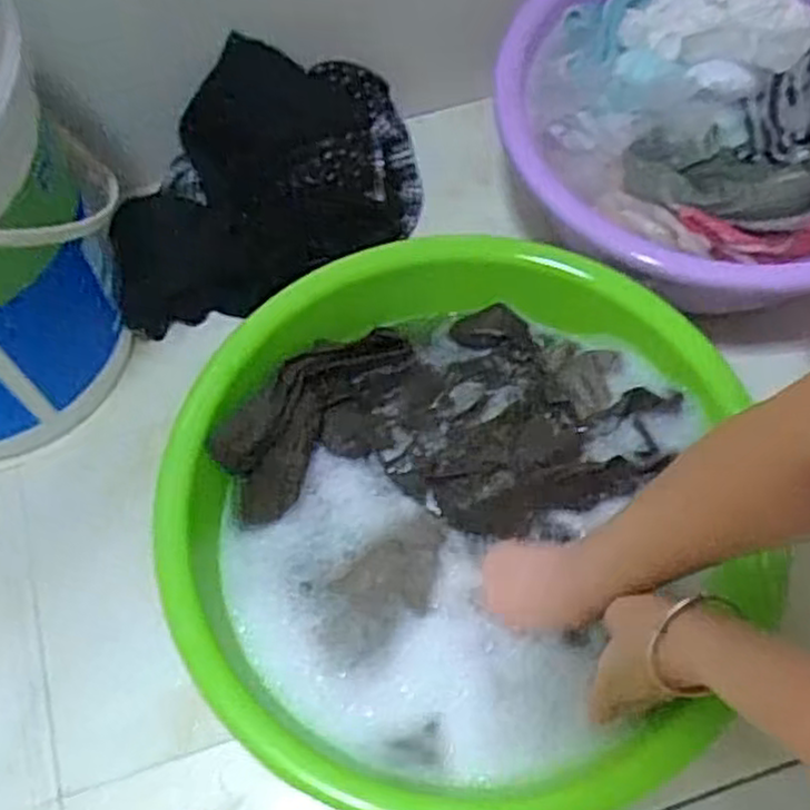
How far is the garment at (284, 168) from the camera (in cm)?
82.2
